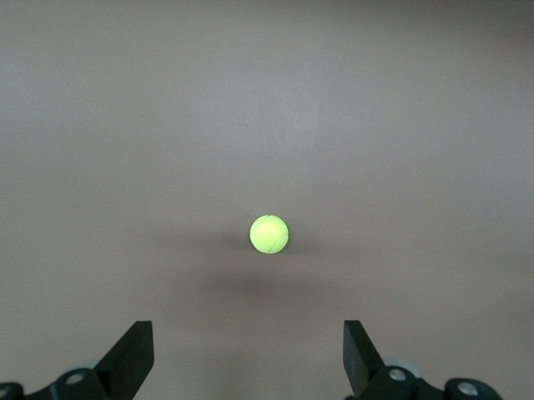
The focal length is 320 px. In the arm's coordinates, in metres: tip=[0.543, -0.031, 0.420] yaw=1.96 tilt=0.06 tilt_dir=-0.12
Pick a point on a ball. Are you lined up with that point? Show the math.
Ball: at (269, 234)
Where the gripper would land: (271, 204)
Error right in the image ≈ -0.003 m
Error up in the image ≈ -0.042 m
Image right, in the arm's axes = (cos(yaw), sin(yaw)) = (cos(1.96), sin(1.96)) = (-0.379, 0.925)
Image up, in the arm's axes = (-sin(yaw), cos(yaw)) = (-0.925, -0.379)
Move = error right × image right + error up × image up = -0.003 × (-0.379, 0.925) + (-0.042) × (-0.925, -0.379) = (0.040, 0.013) m
New position = tip + move = (0.543, -0.031) + (0.040, 0.013) = (0.583, -0.018) m
Distance to move = √(0.040² + 0.013²) = 0.042 m
Lined up (within 0.02 m)? 0.042 ≥ 0.02, so no
